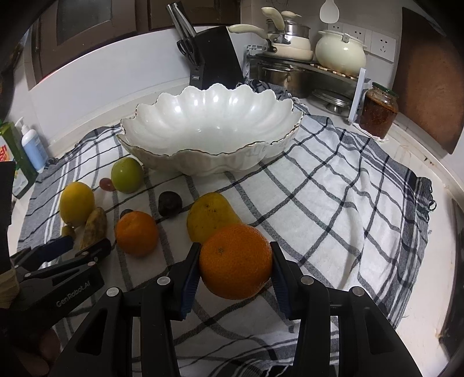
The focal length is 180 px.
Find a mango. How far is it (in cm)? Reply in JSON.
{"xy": [210, 218], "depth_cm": 15.1}
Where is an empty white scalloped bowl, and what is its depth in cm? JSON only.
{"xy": [202, 165], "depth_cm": 17.4}
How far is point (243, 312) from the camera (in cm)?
12.8
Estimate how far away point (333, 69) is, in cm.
34.4
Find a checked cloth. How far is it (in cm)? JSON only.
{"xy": [333, 203], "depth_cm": 20.6}
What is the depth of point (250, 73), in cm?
51.9
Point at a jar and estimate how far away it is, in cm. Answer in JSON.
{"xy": [377, 113], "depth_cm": 30.6}
